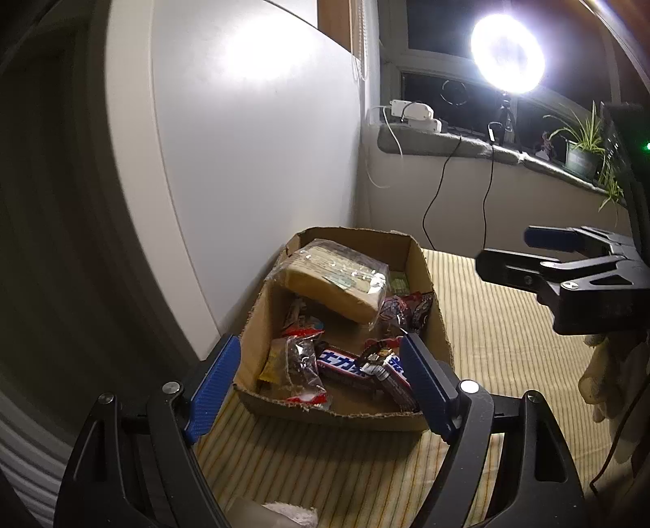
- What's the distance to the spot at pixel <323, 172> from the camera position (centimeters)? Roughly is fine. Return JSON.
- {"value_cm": 43}
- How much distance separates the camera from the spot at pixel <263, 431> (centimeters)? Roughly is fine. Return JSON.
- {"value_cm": 18}
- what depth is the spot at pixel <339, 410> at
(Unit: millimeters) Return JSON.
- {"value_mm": 197}
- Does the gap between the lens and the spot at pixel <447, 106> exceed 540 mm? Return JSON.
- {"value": true}
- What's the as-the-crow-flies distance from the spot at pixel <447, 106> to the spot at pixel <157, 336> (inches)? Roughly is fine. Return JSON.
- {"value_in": 76}
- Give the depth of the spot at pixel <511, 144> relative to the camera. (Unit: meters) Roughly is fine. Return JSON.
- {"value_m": 0.53}
